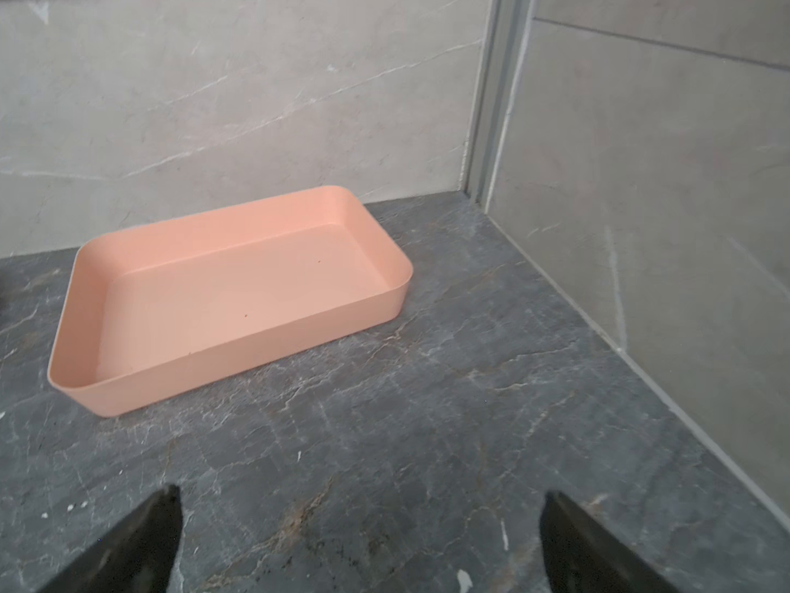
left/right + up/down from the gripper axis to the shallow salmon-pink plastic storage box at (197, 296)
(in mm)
Move 170 mm left and 72 mm down.

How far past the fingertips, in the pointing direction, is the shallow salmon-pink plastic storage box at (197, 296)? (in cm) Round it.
I'd say 26 cm.

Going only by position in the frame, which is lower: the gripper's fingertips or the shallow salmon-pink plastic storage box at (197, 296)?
In the frame, the gripper's fingertips appear lower than the shallow salmon-pink plastic storage box at (197, 296).

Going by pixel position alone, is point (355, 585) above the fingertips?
No.

